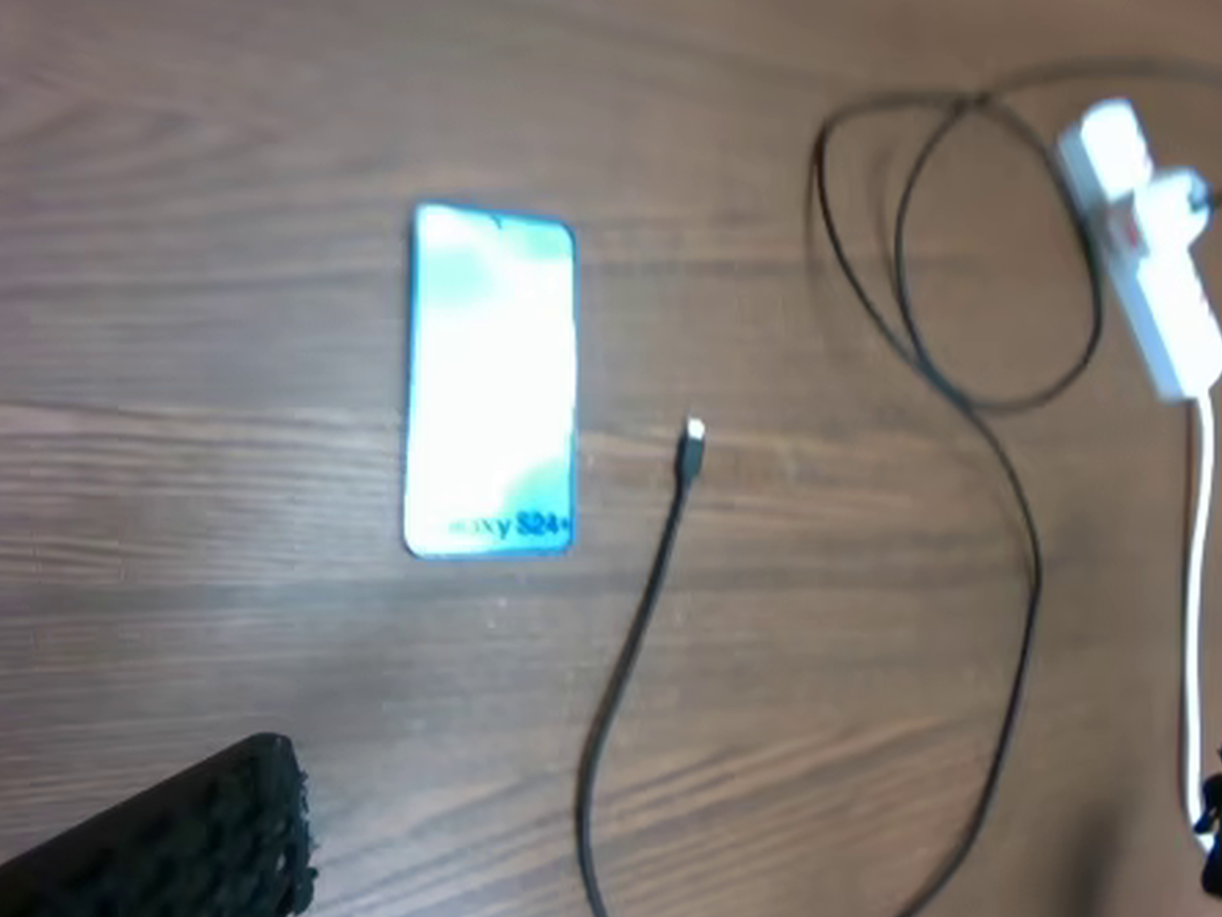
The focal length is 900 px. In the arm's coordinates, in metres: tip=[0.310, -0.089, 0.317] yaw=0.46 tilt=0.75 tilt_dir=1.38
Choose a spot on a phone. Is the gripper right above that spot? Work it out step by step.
Phone: pixel (494, 257)
Spot straight below the gripper: (353, 618)
Offset right in the picture ≈ 0.049 m
Offset up in the picture ≈ 0.164 m
Picture right, in the arm's axes = (cos(yaw), sin(yaw)) = (cos(0.46), sin(0.46)) = (0.896, 0.444)
Picture up, in the arm's axes = (-sin(yaw), cos(yaw)) = (-0.444, 0.896)
Move = offset right × picture right + offset up × picture up = 0.049 × (0.896, 0.444) + 0.164 × (-0.444, 0.896) = (-0.029, 0.169) m
New position = tip + move = (0.310, -0.089) + (-0.029, 0.169) = (0.281, 0.080) m
Length of the move = √((-0.029)² + 0.169²) = 0.171 m
Lined up (within 0.02 m)? 0.171 ≥ 0.02, so no
